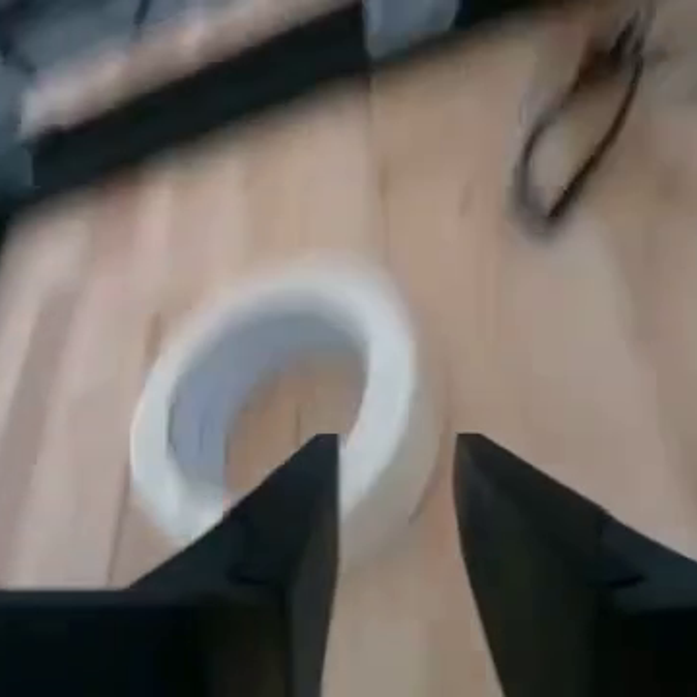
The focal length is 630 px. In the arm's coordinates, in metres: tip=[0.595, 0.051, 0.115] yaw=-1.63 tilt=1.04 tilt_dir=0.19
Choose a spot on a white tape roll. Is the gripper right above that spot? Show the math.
White tape roll: pixel (322, 308)
Where the gripper would land: (528, 618)
Error right in the image ~ -0.055 m
Error up in the image ~ 0.113 m
Image right, in the arm's axes = (cos(yaw), sin(yaw)) = (cos(-1.63), sin(-1.63)) = (-0.059, -0.998)
Image up, in the arm's axes = (-sin(yaw), cos(yaw)) = (0.998, -0.059)
Move = error right * image right + error up * image up = -0.055 * (-0.059, -0.998) + 0.113 * (0.998, -0.059) = (0.116, 0.048) m
New position = tip + move = (0.595, 0.051) + (0.116, 0.048) = (0.711, 0.099) m
Distance to move = sqrt(0.116**2 + 0.048**2) = 0.126 m
Lined up (within 0.02 m)? 0.126 >= 0.02, so no
